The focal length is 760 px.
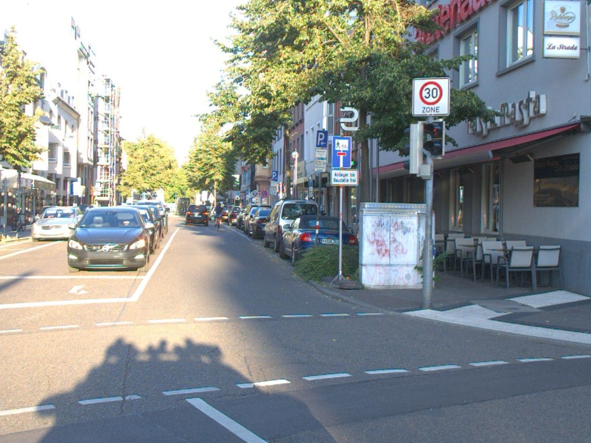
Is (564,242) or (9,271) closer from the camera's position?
(564,242)

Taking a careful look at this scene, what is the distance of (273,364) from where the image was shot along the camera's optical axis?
741cm

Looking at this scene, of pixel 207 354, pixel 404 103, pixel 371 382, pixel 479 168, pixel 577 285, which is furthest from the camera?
pixel 479 168

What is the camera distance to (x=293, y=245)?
21.6 meters

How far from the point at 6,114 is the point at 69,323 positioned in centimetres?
2418

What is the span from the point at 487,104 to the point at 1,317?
13476 mm

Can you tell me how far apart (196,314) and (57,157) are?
189ft

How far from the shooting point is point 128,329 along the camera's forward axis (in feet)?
30.1

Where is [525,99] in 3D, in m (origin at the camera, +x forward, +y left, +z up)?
(17.22, -5.10, 2.59)

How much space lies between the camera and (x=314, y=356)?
7.89 metres

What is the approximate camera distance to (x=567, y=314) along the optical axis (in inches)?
457

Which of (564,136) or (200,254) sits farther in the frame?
(200,254)

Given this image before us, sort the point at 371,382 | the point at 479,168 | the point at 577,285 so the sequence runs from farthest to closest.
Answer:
the point at 479,168 → the point at 577,285 → the point at 371,382

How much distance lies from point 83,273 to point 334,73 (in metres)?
7.06

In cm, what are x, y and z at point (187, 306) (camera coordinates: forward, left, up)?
(1142, 163, -123)

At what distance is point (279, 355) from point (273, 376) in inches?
39.4

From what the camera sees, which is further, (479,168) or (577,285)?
(479,168)

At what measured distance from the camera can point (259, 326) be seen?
9790 millimetres

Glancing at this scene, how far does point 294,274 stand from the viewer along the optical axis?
57.9 ft

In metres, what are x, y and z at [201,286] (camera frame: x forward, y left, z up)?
(14.53, 1.81, -1.19)

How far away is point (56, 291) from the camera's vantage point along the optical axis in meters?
13.0

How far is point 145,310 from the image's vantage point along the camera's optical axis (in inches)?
425

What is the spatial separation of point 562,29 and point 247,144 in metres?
19.4
